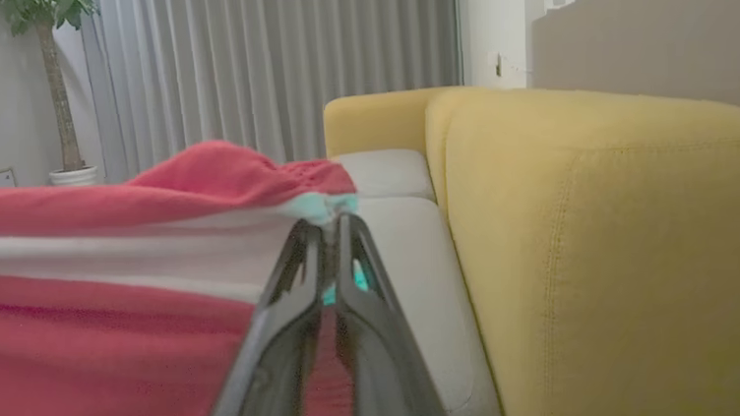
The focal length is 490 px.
Work out how far the surface at <25, 249> is from the camera's viewpoint. Report lengths in centimetres. Round it. 14 centimeters.
Give me the depth of the yellow backrest near <629, 241>. Report lengths in centimetres. Round it. 49 centimeters.
In terms of distance from the camera, does the surface at <223, 100> exceed the surface at <594, 42>? Answer yes or no. Yes.
Does the gap between the lens and the surface at <585, 68> exceed 190 centimeters? Answer yes or no. No.
Quick one: depth of the surface at <448, 50>? Report lengths in centimetres. Round it. 367 centimeters.
So how far away from us is the surface at <119, 144> in this picture? Report lengths in centimetres. Round it. 395 centimeters.
Looking at this photo, what's the depth of the surface at <203, 49>? Report lengths in centimetres. Round it. 373 centimeters.
What's the as-the-crow-flies distance from the yellow backrest near <629, 241> to the surface at <585, 68>? Report lengths in centimetres. Round it. 88 centimeters.
